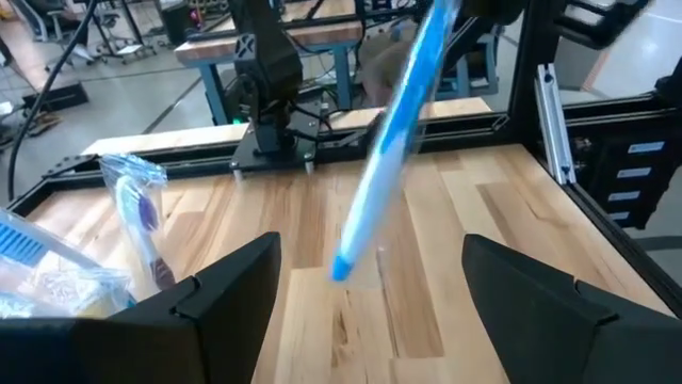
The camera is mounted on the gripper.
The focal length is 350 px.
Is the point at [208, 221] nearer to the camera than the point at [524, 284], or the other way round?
the point at [524, 284]

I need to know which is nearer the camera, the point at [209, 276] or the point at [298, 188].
the point at [209, 276]

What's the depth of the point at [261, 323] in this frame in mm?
88 millimeters

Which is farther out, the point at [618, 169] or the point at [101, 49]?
the point at [101, 49]

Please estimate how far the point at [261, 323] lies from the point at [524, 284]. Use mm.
64 millimeters

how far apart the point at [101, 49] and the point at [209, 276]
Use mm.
5927 millimeters

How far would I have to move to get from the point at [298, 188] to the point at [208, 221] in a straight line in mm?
123 millimeters

